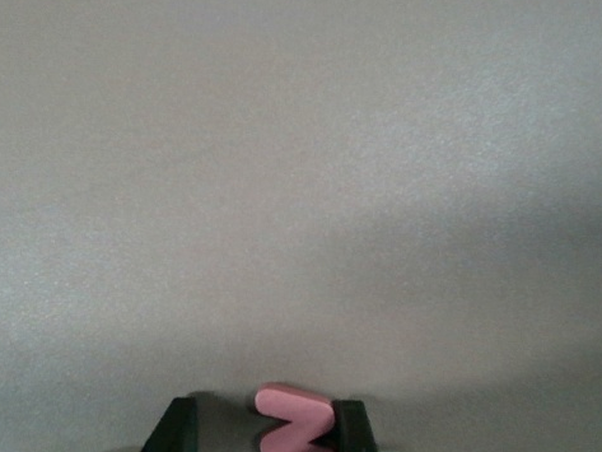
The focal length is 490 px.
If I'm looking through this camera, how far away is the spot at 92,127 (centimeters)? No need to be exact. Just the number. 16
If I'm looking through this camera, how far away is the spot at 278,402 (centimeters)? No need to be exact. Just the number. 15
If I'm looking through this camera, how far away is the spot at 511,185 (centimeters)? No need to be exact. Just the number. 16
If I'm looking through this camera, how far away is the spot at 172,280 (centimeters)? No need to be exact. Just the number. 16
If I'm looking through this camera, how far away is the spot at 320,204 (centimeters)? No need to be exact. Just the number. 16
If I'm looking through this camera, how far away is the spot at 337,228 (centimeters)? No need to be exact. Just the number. 16
